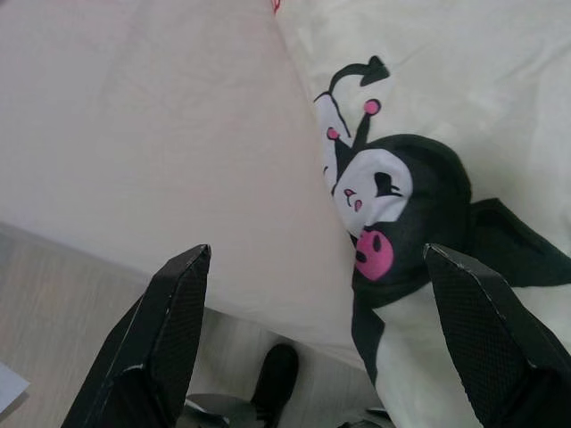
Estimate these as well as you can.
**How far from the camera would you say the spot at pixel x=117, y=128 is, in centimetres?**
Around 39.9 centimetres.

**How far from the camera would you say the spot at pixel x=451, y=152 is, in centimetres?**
Around 20.2 centimetres.

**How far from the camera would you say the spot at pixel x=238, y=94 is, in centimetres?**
Around 36.8 centimetres.

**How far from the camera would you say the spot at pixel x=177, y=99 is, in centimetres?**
Around 38.7 centimetres.

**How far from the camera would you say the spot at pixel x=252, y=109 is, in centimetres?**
Around 36.0 centimetres.

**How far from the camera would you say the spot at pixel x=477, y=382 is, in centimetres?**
Around 8.2 centimetres.

